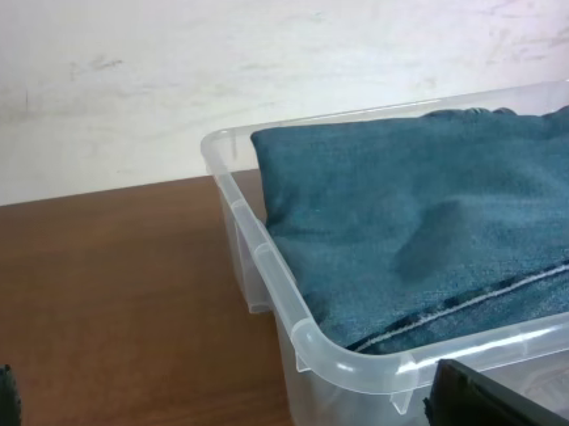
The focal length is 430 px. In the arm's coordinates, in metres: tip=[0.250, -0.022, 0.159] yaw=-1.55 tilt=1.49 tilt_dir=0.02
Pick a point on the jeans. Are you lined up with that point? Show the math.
Jeans: at (437, 220)
Going straight down, the gripper lands: below the image
Offset right in the image ≈ 0.125 m
Offset up in the image ≈ 0.165 m
Image right, in the arm's axes = (cos(yaw), sin(yaw)) = (cos(-1.55), sin(-1.55)) = (0.021, -1.000)
Image up, in the arm's axes = (-sin(yaw), cos(yaw)) = (1.000, 0.021)
Move = offset right × image right + offset up × image up = 0.125 × (0.021, -1.000) + 0.165 × (1.000, 0.021) = (0.168, -0.122) m
Target = tip + move = (0.250, -0.022) + (0.168, -0.122) = (0.418, -0.144) m
Length of the move = √(0.168² + (-0.122)²) = 0.208 m
Lined up (within 0.02 m)? 0.208 ≥ 0.02, so no
